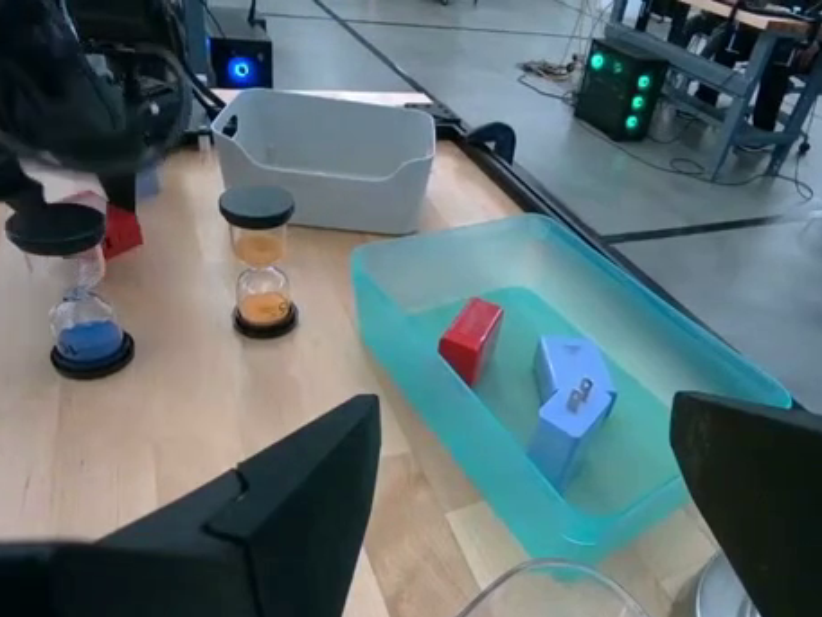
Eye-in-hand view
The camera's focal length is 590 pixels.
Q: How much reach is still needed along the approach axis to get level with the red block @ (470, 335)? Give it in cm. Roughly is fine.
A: around 26cm
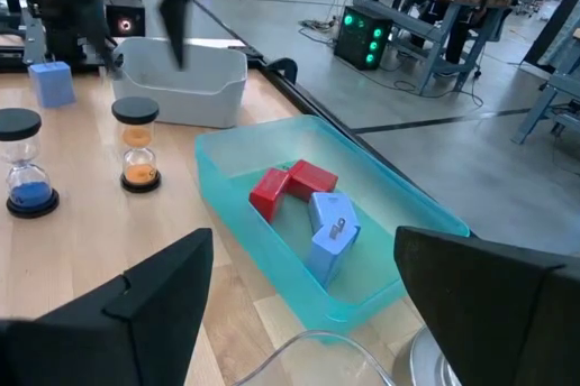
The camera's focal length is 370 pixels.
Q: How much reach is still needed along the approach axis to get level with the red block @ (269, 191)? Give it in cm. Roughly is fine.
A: around 26cm
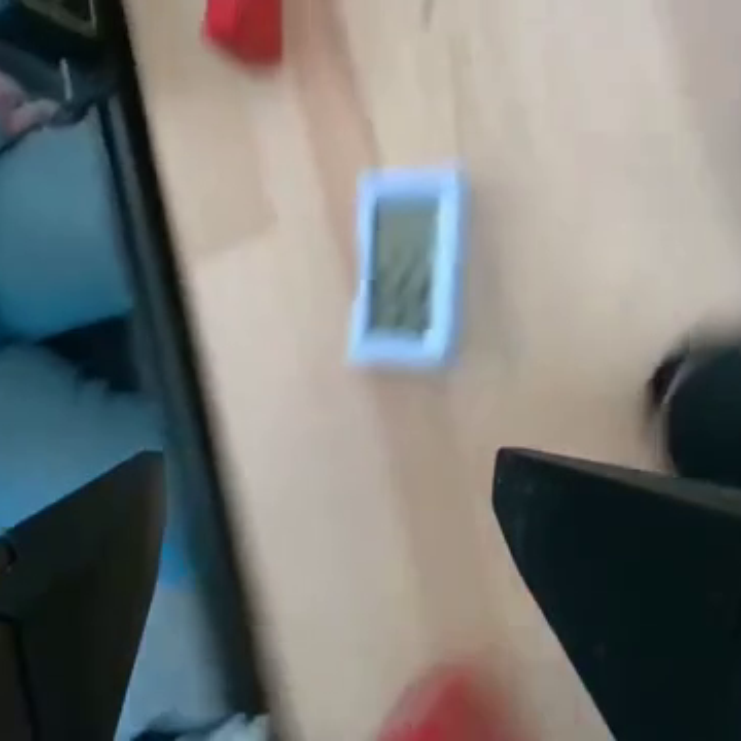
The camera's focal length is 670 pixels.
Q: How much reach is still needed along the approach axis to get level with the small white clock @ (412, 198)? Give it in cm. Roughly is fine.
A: around 13cm
